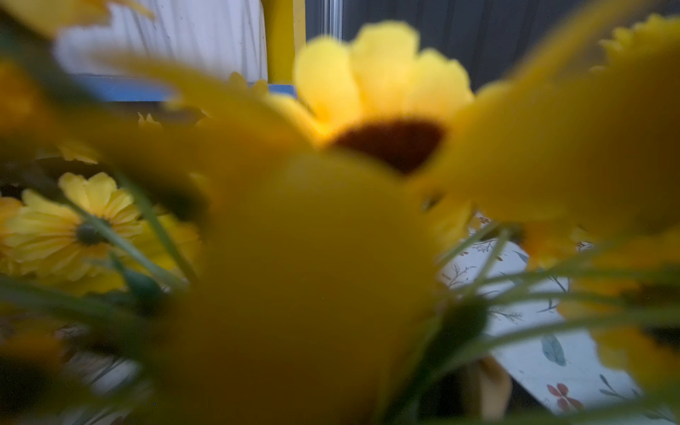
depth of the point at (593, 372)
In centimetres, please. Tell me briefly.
Its depth is about 15 cm.
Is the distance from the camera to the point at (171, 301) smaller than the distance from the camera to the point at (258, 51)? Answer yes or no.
Yes.
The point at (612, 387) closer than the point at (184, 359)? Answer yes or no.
No.
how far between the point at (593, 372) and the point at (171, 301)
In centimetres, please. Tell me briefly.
It comes to 23 cm.
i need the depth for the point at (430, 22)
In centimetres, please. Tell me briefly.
The point at (430, 22) sits about 41 cm away.
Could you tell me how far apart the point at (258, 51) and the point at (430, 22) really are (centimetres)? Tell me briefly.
Looks like 36 cm.
